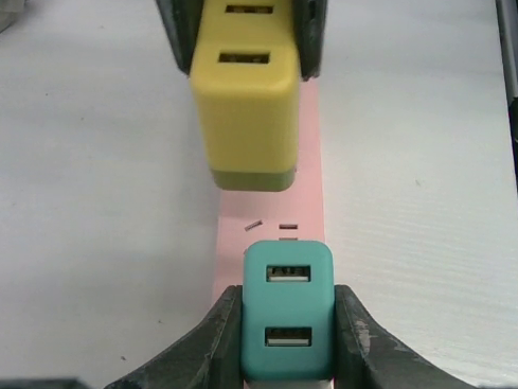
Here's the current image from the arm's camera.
If the items were numbered upward starting from the bottom of the picture, which of the pink power strip or the yellow plug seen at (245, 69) gets the smaller number?
=> the pink power strip
If a cord tied at the lens exactly reached the pink power strip, would it be too short for the yellow plug?
=> no
